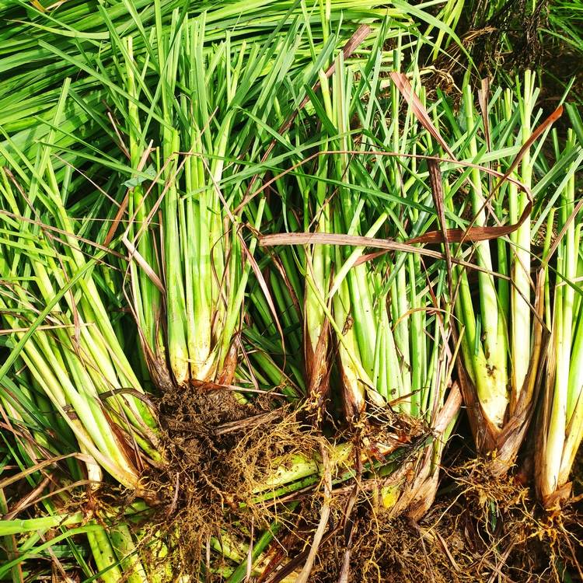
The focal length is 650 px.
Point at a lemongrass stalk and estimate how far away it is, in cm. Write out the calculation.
Position in the image: (488, 303)
Opposite edges: (467, 84), (497, 429)
Size in the image = sqrt((497 - 467)^2 + (429 - 84)^2) = 346 px
Actual size ≈ 33.0 cm
Depth = focal length * actual size / size in the image = 650 * 33.0 / 346 = 62.0 cm
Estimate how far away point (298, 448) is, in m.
0.604
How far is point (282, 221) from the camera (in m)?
0.669
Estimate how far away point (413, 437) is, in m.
0.599
